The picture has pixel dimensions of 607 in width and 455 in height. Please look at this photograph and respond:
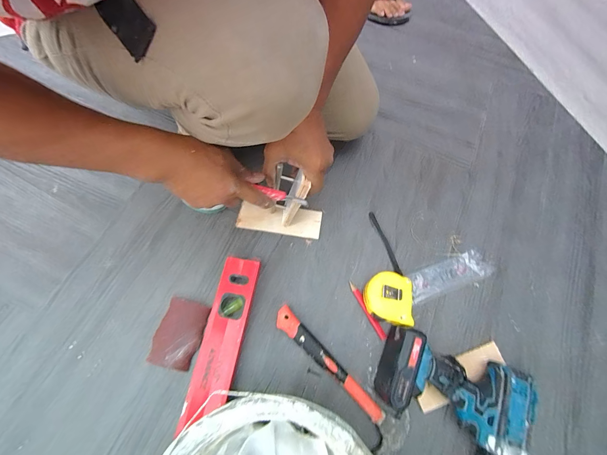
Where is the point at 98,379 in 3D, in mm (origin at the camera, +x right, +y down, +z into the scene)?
(-323, 240, 435)

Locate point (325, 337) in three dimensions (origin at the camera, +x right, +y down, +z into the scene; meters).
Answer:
(0.037, 0.185, 0.463)

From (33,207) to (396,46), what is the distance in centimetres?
90.8

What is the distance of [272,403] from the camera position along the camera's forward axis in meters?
0.293

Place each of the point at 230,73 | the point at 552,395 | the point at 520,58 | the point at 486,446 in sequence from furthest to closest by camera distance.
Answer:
the point at 520,58 > the point at 552,395 > the point at 486,446 > the point at 230,73

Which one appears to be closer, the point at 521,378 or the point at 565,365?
the point at 521,378

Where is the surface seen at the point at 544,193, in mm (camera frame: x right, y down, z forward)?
(505, -72, 577)

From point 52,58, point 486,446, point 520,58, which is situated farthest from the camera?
point 520,58

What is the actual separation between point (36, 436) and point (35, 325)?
16.4 cm

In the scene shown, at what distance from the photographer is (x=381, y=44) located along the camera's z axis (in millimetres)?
721

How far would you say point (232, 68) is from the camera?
0.670ft

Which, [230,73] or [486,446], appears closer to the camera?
[230,73]

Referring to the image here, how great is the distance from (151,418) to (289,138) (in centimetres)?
46.0

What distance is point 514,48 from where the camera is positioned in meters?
0.744

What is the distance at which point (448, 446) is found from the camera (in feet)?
1.333

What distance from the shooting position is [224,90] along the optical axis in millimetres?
214

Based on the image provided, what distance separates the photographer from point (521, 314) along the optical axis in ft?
1.584

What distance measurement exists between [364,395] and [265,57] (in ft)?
1.472

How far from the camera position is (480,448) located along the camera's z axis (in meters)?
0.384

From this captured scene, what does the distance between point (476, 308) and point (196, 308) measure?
1.594 feet

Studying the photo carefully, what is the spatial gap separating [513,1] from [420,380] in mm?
1112

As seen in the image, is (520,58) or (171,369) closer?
(171,369)

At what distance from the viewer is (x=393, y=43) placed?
0.728m
